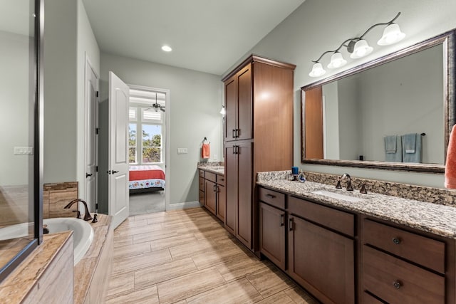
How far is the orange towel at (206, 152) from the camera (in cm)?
397.5
